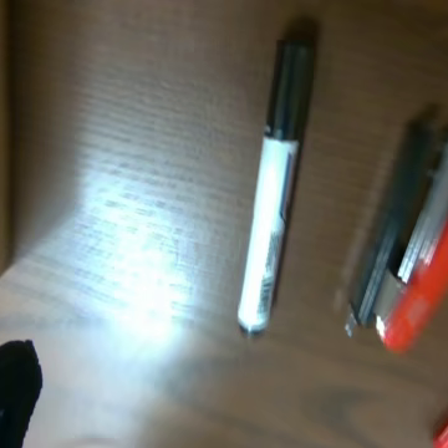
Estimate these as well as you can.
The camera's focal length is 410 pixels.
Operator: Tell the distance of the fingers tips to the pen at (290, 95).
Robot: 11.0 centimeters
